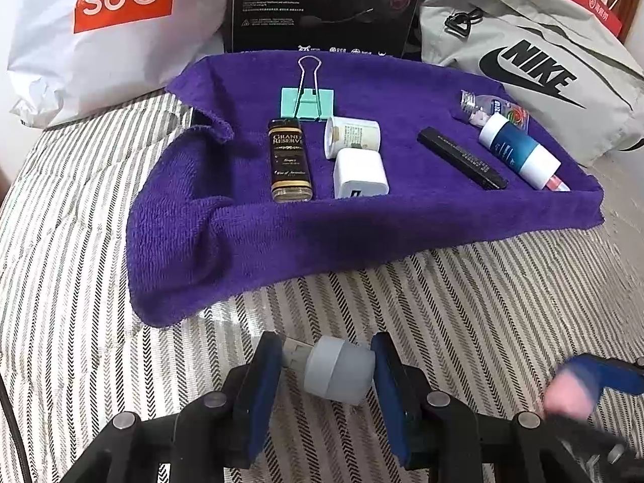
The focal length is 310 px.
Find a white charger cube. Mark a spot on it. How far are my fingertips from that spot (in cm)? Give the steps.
Where the fingertips would meet: pixel (324, 342), depth ≈ 13.1 cm
White charger cube: pixel (359, 174), depth ≈ 15.5 cm
Forward = object depth − fingertip depth = 15.5 − 13.1 = 2.4 cm
Right of the fingertips ≈ 1.8 cm
Down from the fingertips ≈ -8.0 cm
Distance = √(forward² + right² + down²) = √(2.4² + 1.8² + (-8.0)²) = 8.5 cm
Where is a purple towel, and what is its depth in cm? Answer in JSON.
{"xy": [208, 231], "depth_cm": 11.6}
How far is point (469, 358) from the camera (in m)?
0.139
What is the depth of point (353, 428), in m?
0.116
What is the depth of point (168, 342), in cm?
12.5
